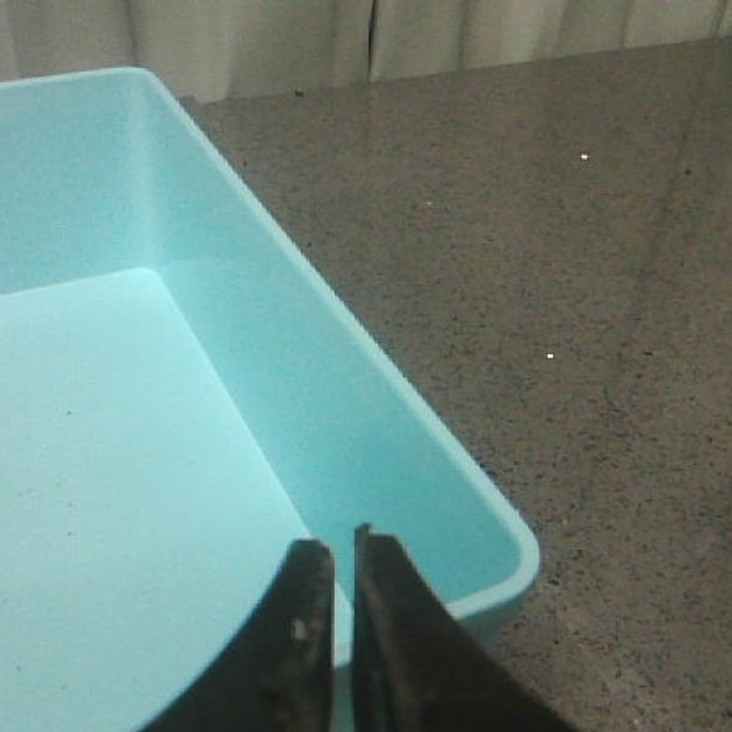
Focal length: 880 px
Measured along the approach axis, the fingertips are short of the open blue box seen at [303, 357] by 17.7 centimeters.
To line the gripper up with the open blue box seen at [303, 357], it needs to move 1.0 centimeters left.
